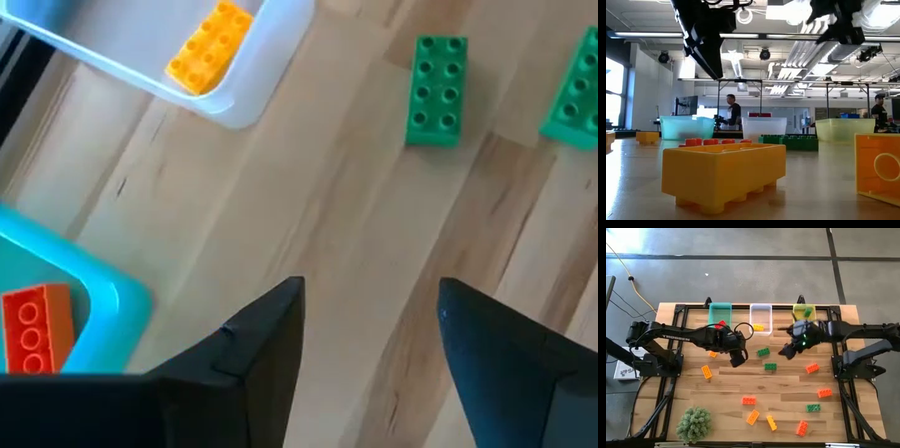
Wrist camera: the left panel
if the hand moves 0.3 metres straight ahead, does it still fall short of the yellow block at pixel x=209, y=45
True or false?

false

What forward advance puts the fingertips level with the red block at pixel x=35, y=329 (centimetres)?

Along where the gripper points, the separation between its tips and the red block at pixel x=35, y=329 is 11.7 centimetres.

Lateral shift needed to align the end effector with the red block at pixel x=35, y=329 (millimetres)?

The horizontal offset in the image from the tool tip to the red block at pixel x=35, y=329 is 203 millimetres left.

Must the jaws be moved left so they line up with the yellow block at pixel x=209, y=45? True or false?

true

